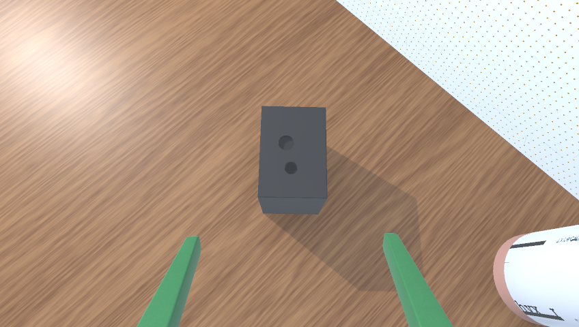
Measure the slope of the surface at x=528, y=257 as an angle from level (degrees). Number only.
90
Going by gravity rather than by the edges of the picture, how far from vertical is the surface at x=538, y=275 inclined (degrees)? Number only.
0
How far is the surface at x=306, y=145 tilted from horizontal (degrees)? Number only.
0
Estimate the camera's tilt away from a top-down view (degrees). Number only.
17
